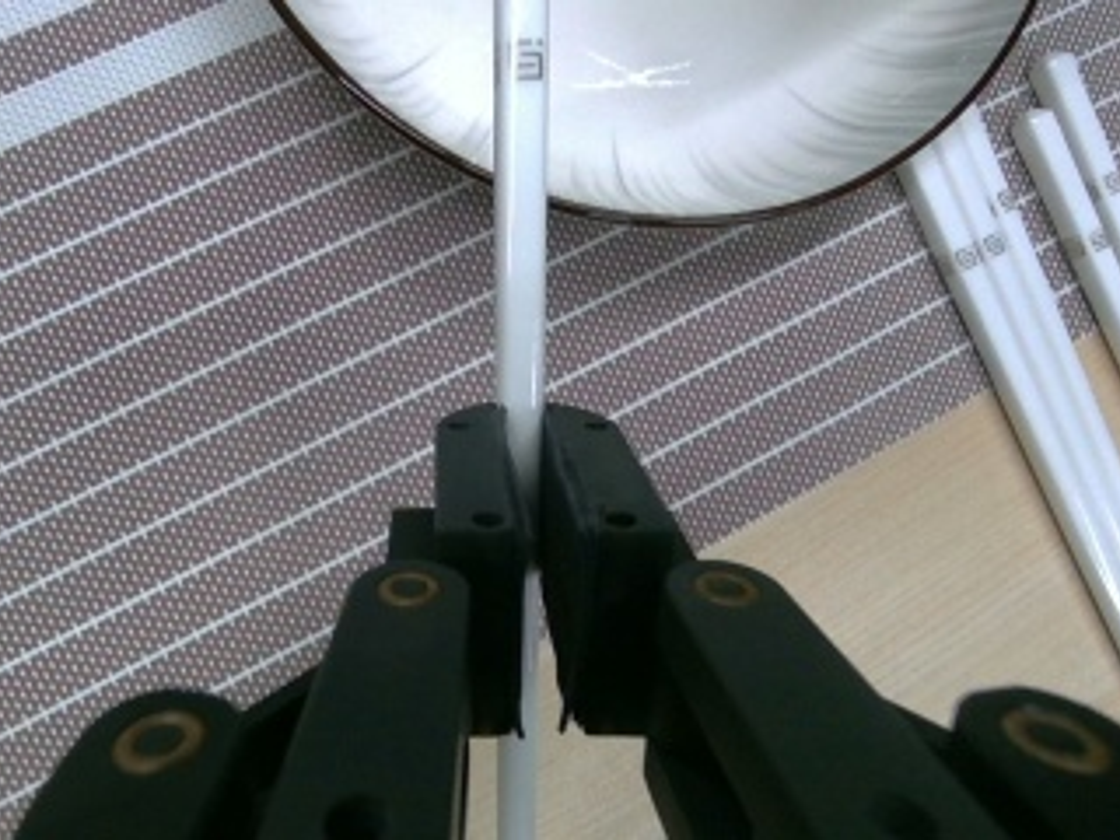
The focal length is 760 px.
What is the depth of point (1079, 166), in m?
0.190
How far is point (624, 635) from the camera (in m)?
0.078
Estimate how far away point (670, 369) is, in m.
0.181
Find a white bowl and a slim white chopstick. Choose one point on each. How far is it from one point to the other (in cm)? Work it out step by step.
White bowl: at (736, 106), depth ≈ 17.5 cm
Slim white chopstick: at (1114, 551), depth ≈ 18.7 cm
Difference in the image plane ≈ 14.4 cm
Depth difference = 18.7 - 17.5 = 1.2 cm
Straight-line distance = √(difference in the image plane² + depth difference²) = √(14.4² + 1.2²) = 14.4 cm
